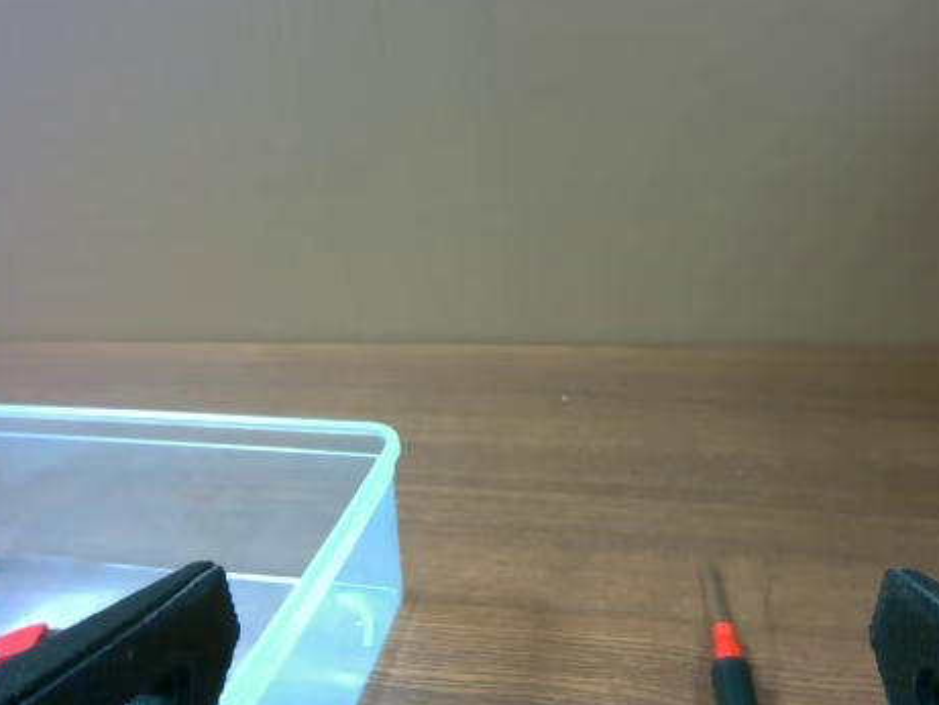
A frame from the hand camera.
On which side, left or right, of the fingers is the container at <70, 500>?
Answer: left
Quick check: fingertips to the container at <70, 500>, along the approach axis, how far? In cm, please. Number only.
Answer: 22.1
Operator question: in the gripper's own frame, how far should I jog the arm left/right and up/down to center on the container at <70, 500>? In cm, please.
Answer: 26.9 to the left / 15.1 down
